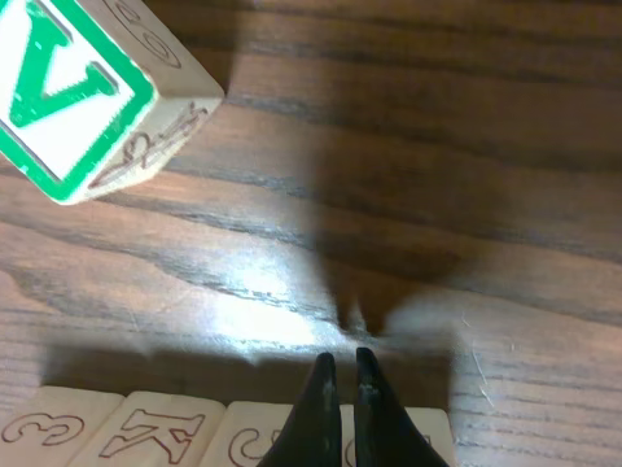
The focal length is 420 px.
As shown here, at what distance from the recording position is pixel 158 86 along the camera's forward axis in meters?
0.068

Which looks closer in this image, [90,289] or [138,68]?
[138,68]

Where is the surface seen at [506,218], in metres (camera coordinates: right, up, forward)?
(0.044, 0.003, 0.093)

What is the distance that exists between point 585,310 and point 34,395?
151 millimetres

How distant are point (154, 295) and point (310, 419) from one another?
0.065 meters

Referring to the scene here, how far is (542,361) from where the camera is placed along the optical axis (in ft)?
0.332

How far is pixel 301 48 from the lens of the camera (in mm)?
90

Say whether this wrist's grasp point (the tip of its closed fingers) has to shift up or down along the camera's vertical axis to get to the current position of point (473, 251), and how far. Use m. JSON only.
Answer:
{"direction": "up", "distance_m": 0.030}

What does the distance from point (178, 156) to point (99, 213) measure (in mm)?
27

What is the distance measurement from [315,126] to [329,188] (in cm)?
1.4

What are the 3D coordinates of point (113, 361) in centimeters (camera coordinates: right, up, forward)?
(-5.7, -3.7, 12.3)

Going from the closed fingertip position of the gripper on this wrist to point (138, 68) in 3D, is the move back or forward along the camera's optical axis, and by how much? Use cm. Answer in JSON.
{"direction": "back", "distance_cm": 2.8}

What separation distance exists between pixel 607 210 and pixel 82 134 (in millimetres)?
105

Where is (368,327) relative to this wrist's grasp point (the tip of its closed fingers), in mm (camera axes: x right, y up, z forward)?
(10, 11, 12)

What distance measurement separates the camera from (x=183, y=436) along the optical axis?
10.7 centimetres

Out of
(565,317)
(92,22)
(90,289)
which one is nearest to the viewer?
(92,22)

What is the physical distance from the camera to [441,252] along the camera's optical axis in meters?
0.098

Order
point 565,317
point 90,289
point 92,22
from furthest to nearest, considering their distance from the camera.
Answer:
point 90,289 > point 565,317 > point 92,22

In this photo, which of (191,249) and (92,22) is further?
(191,249)

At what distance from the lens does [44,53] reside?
69 mm

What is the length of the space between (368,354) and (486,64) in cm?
6.6

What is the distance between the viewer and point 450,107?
88 millimetres

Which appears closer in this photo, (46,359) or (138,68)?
(138,68)

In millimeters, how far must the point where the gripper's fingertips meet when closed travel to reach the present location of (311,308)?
21

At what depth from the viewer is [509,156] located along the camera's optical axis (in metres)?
0.089

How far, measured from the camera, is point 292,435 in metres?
0.062

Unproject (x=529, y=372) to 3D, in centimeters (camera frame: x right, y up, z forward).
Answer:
(5.5, -3.5, 10.3)
